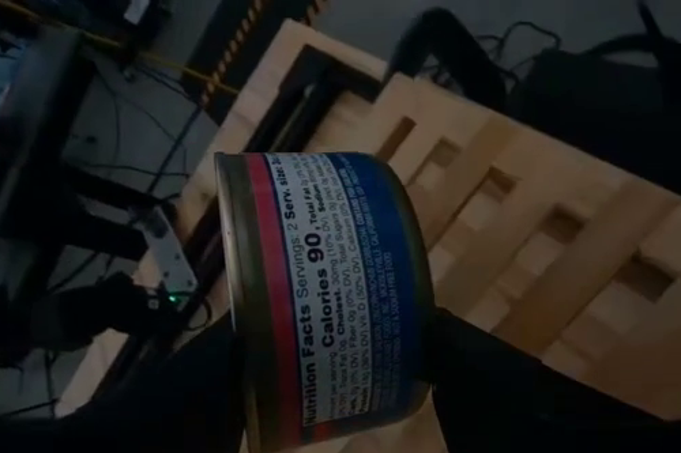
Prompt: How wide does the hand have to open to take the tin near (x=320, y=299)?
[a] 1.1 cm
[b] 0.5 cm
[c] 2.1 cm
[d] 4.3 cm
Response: d

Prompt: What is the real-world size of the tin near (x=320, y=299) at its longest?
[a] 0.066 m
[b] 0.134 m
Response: a

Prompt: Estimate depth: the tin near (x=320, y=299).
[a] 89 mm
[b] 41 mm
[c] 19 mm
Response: a

